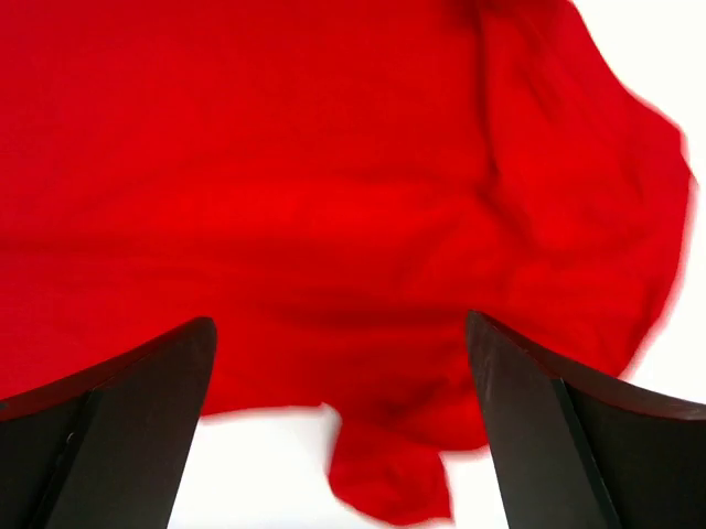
> Guess how far the shirt near (331,165) is from the lens. Reply in plain English.
The depth is 27.1 cm.
> Camera-to-pixel (118,255) range? Reply in plain English.
Around 32.4 cm.
> Quick one: depth of pixel (93,280)? Reply in plain English.
Its depth is about 33.5 cm.
> I'd like to know which is nearer the camera: pixel (148,47) or the crumpled sleeve near (386,474). Reply in plain English.
The nearer one is pixel (148,47).
> Estimate the distance from the camera to pixel (68,348). Reply in plain English.
About 36.2 cm.
> Estimate the distance from the camera to pixel (124,423). Reply in plain English.
I'd say 9.1 cm.
